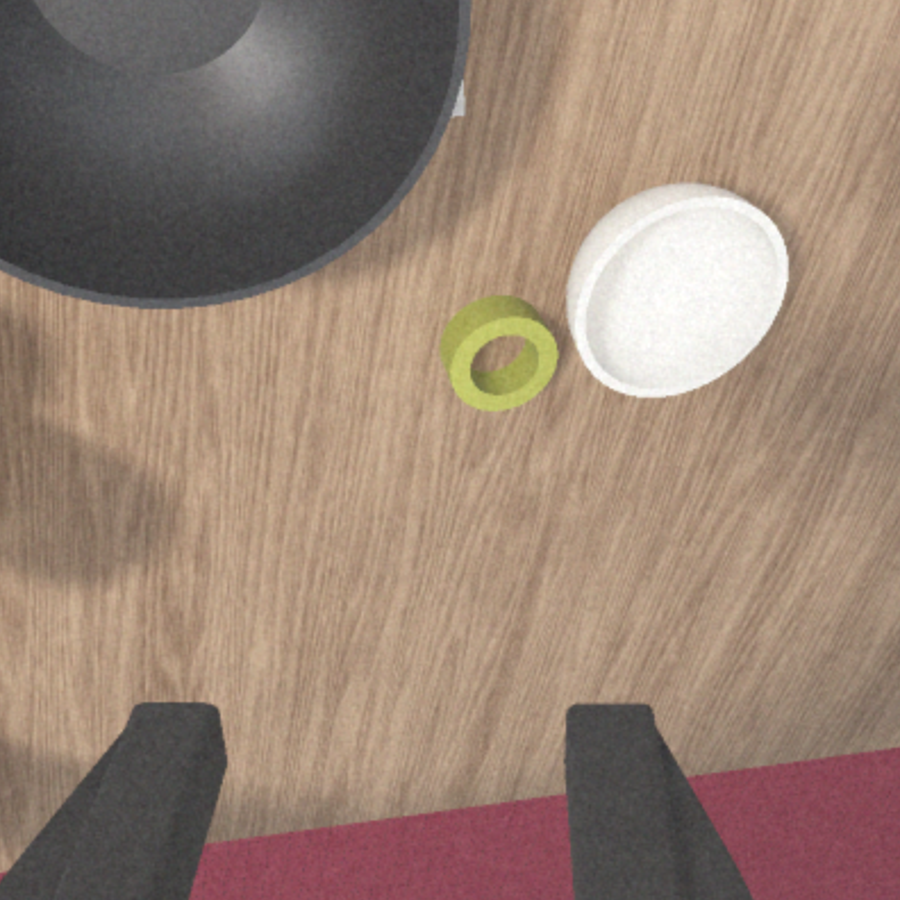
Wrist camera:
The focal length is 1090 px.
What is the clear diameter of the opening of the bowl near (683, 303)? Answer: around 87 mm
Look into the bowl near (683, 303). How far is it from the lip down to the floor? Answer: around 44 mm
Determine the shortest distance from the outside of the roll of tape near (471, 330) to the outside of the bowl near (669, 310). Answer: around 11 mm
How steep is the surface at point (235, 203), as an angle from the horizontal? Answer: around 60°
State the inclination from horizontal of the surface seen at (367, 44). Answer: around 52°
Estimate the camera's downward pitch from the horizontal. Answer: around 49°
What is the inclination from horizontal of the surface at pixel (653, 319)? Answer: around 46°
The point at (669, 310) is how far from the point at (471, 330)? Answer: around 97 mm
